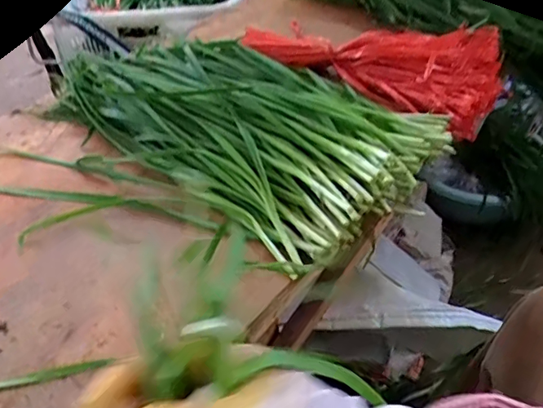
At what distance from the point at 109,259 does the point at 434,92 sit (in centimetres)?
38.0

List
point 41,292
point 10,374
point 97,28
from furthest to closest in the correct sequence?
point 97,28, point 41,292, point 10,374

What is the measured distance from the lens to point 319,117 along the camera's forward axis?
478mm

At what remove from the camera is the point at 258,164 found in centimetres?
46.8

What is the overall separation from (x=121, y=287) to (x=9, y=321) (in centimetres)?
9.3

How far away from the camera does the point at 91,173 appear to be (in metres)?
0.530

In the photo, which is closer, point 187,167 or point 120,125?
point 187,167

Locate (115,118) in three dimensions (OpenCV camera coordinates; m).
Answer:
(-0.179, -0.098, 0.574)

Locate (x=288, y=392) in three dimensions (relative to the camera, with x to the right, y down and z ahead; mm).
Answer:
(7, 83, 221)

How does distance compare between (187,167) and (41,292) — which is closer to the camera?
(41,292)

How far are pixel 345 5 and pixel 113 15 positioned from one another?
0.509m

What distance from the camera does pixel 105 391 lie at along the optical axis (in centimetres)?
21.7

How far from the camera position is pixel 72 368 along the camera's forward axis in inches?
15.10

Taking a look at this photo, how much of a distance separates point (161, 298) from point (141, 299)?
0.055 ft

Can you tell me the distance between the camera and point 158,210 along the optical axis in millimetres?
486

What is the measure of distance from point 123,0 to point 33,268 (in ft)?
2.654

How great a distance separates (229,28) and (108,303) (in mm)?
458

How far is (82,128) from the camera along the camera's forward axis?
589 millimetres

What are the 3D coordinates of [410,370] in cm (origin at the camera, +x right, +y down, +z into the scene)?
(22.9, 27.3, 82.1)

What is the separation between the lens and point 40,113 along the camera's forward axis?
0.612 meters

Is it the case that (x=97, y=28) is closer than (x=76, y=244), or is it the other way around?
(x=76, y=244)

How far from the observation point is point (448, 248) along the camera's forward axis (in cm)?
91.6

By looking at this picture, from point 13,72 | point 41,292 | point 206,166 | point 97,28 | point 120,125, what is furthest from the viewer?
point 13,72
